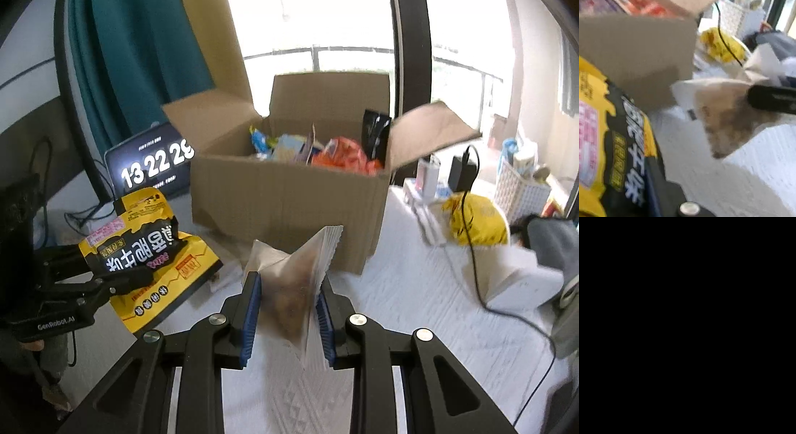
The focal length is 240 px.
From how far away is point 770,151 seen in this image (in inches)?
14.63

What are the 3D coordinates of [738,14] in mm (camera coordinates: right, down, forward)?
(138, -223, 561)

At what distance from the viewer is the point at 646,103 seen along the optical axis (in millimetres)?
300

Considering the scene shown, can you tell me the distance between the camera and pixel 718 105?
0.222 meters

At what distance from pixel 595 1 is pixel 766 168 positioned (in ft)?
1.111

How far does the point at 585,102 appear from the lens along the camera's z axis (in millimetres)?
95

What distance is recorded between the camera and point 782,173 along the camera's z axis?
343mm

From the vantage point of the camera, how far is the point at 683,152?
1.014 feet

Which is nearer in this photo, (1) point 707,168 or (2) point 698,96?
(2) point 698,96

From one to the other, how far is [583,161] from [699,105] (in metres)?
0.158

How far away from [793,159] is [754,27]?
367 millimetres

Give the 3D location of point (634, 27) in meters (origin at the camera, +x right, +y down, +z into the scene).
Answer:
(-0.055, -0.090, 0.255)

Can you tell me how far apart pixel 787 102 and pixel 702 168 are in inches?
5.91

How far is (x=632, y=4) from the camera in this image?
0.980 ft

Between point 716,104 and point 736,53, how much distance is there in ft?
0.948

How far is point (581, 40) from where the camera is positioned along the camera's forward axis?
0.221 metres

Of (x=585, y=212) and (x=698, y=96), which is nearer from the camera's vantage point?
(x=585, y=212)

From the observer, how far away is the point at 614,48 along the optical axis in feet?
0.811

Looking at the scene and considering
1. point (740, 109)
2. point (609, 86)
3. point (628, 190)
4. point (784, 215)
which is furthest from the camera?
point (784, 215)

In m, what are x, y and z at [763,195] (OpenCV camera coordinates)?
(0.108, 0.113, 0.301)

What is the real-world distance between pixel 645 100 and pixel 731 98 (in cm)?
12.3

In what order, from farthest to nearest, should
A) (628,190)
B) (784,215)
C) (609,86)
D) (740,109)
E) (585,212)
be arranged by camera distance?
(784,215) > (740,109) > (609,86) > (628,190) > (585,212)

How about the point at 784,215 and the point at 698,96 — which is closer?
the point at 698,96
